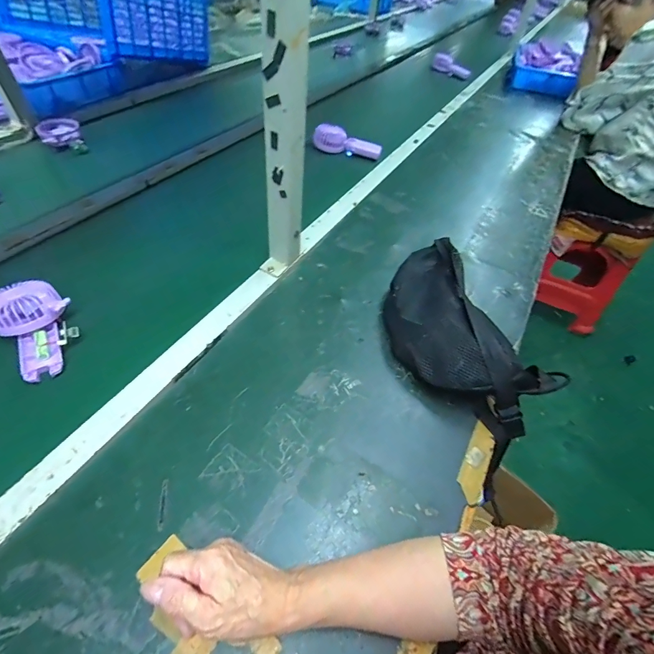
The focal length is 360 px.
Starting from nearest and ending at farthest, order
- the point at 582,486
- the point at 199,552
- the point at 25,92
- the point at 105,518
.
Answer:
1. the point at 199,552
2. the point at 105,518
3. the point at 25,92
4. the point at 582,486

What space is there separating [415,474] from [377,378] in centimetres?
13.6

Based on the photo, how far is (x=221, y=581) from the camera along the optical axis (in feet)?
0.958

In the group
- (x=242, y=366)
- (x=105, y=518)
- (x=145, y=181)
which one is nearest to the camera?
(x=105, y=518)

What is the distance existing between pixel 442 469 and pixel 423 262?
1.050 feet

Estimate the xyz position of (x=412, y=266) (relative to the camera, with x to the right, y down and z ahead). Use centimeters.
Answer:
(14.2, -10.1, 59.3)

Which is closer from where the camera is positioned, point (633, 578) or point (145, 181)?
point (633, 578)

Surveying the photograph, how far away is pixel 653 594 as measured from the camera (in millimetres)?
208

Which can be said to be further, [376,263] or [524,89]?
[524,89]

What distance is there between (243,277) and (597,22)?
142.0cm

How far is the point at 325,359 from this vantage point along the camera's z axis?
52.8 cm

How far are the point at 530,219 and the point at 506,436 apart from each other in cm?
59.0

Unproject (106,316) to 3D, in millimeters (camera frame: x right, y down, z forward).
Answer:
(-323, -16, 524)

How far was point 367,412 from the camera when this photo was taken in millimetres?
474

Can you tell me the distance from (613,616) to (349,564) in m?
0.194

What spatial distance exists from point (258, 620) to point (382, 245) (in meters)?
0.605

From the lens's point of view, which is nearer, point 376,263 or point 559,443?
point 376,263

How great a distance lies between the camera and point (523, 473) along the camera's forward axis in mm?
1400

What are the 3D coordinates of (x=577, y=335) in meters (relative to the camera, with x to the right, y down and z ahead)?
(1.200, 0.040, 1.711)

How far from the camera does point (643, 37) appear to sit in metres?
1.019

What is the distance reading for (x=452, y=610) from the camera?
0.303 meters

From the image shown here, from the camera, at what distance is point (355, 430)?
0.459 meters

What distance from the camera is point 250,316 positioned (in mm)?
566
